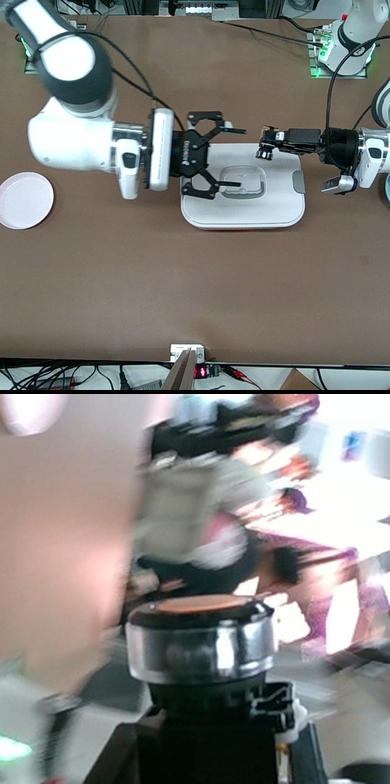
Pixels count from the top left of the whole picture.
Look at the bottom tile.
1. What's the camera depth reading for pixel (232,674) in millimetres? Reply in plain English.
Its depth is about 143 millimeters.
2. Distance of the orange switch at (201,685) from the lens in millimetres? Reply in plain English.
That's 144 millimeters.
3. Measure how far pixel (16,658) and pixel (232,674) are from each other. In millimetres, please. Reply in plain English.
approx 1003 millimeters
4. Pixel (148,672) or pixel (16,658), which one's closer? Reply in plain English.
The nearer one is pixel (148,672).
5. Which of these two is further from the camera: pixel (64,712), pixel (292,758)? Reply in plain English.
Probably pixel (64,712).
6. how far is it the orange switch at (201,685) to pixel (64,712)
In millimetres, please. Reply in plain English.
Straight line: 863 millimeters.
7. What is the distance between the camera and pixel (102,767) in millimetres? Reply in plain English.
I'd estimate 144 millimeters.
